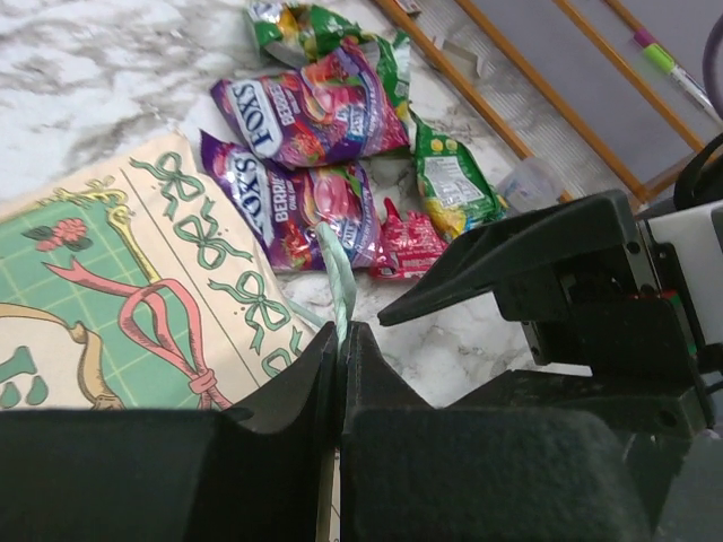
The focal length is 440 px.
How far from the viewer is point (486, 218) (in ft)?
1.460

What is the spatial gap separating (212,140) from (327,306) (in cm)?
18.0

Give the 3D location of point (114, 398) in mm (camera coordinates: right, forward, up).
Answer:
(-166, 290, -80)

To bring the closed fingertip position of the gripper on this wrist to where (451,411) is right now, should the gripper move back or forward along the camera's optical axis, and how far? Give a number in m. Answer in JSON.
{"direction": "back", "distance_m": 0.116}

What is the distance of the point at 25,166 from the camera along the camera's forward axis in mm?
333

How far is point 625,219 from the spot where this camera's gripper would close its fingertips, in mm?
123

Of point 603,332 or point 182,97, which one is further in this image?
point 182,97

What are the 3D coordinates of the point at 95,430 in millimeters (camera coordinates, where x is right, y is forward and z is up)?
(-20, 32, -11)

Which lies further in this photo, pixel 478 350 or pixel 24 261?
pixel 478 350

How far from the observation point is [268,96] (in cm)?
39.8

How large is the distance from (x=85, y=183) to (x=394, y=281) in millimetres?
273

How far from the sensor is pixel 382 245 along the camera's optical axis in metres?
0.397

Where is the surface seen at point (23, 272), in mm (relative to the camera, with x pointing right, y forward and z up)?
(-235, 301, 3)

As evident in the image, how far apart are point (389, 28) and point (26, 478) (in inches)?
27.11

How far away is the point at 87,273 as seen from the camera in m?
0.317

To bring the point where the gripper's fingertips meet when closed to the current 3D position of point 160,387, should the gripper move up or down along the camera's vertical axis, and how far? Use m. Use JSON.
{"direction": "down", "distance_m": 0.058}

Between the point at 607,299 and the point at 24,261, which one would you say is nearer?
the point at 607,299

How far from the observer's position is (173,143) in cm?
39.2

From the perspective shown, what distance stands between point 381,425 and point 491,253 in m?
0.186

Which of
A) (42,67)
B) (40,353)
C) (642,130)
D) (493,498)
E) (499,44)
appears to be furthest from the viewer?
(499,44)

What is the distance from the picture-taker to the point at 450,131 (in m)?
0.569

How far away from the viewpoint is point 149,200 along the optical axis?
36.1cm

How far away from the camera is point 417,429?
32 millimetres

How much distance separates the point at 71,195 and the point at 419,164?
299mm

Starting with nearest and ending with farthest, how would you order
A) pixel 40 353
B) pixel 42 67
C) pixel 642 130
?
pixel 40 353
pixel 42 67
pixel 642 130

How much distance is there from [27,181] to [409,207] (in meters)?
0.335

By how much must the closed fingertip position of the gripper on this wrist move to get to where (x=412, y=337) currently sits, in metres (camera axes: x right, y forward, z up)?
(0.051, 0.258, -0.037)
